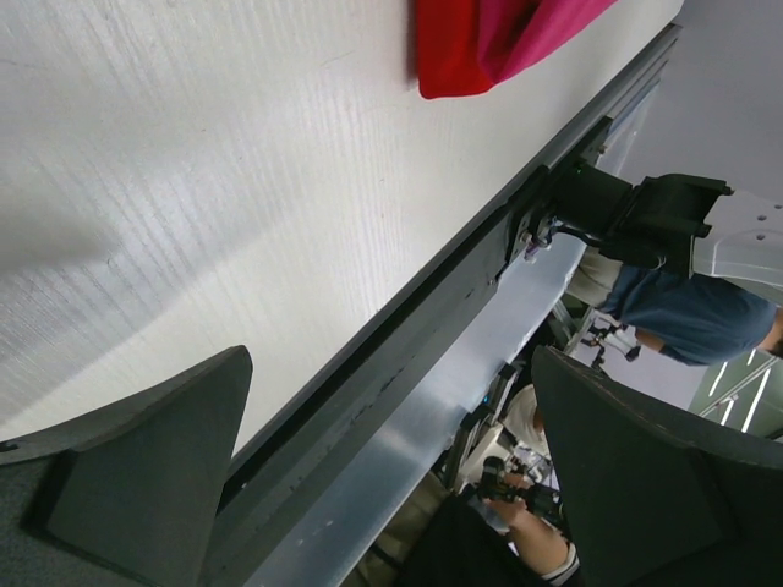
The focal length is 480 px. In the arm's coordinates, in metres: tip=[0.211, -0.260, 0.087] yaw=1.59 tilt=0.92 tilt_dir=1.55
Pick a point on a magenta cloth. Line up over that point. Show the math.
Magenta cloth: at (520, 31)
Spot straight below the gripper: (234, 254)
Gap right in the picture ≈ 0.116 m
Gap up in the picture ≈ 0.050 m
Picture right, in the arm's axes = (cos(yaw), sin(yaw)) = (cos(1.59), sin(1.59)) = (-0.019, 1.000)
Picture up, in the arm's axes = (-sin(yaw), cos(yaw)) = (-1.000, -0.019)
Move = gap right × picture right + gap up × picture up = 0.116 × (-0.019, 1.000) + 0.050 × (-1.000, -0.019) = (-0.052, 0.115) m
New position = tip + move = (0.211, -0.260) + (-0.052, 0.115) = (0.159, -0.145) m
Distance to move = √((-0.052)² + 0.115²) = 0.126 m
Lined up before the move (within 0.02 m)? 0.126 ≥ 0.02, so no
